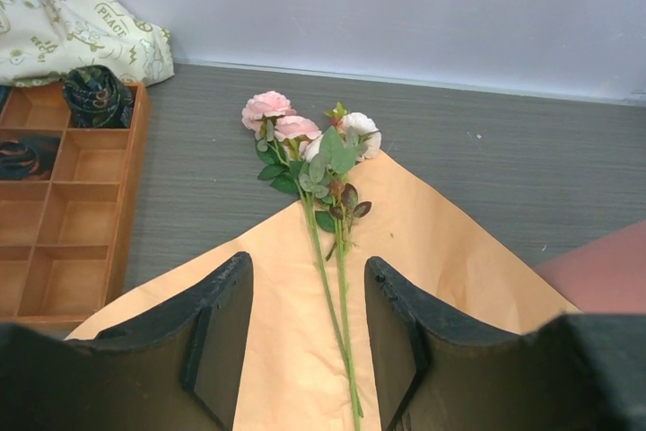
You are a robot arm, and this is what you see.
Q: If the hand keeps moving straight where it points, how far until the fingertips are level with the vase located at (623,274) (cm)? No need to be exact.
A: 7cm
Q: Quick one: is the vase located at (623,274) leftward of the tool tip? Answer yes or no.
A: no
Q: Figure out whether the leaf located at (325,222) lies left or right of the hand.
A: right
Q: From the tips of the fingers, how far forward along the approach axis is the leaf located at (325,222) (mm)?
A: 254mm
